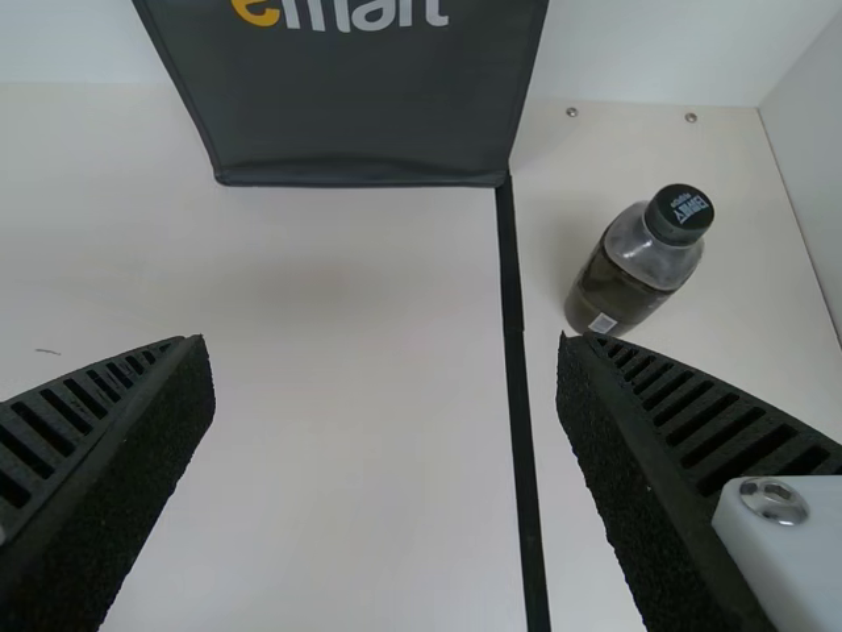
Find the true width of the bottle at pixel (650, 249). The true width of the bottle at pixel (650, 249) is 6.5 centimetres.
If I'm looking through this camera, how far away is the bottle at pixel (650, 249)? In this image, the depth of the bottle at pixel (650, 249) is roughly 34.9 centimetres.
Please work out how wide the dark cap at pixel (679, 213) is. Side to side, the width of the dark cap at pixel (679, 213) is about 4.1 centimetres.
